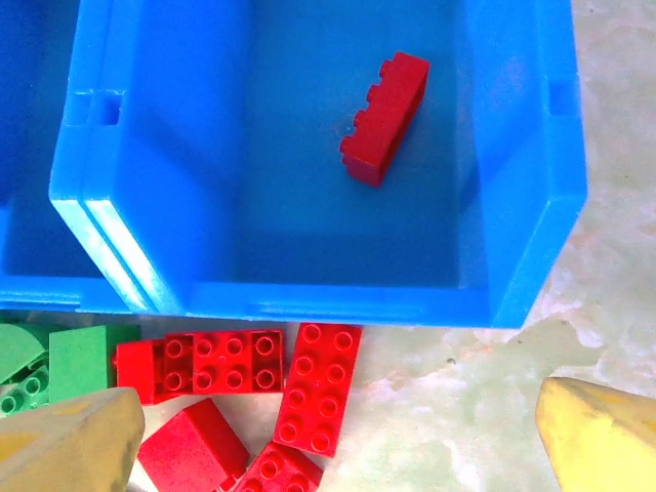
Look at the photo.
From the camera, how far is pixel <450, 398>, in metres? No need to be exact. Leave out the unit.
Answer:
0.21
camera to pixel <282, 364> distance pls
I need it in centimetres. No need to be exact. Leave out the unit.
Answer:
20
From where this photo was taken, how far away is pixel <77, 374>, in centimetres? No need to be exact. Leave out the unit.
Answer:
20
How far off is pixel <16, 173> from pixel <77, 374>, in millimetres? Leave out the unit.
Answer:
147
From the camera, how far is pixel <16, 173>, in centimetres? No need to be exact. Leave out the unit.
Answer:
26
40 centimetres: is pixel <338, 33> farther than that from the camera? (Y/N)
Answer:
N.
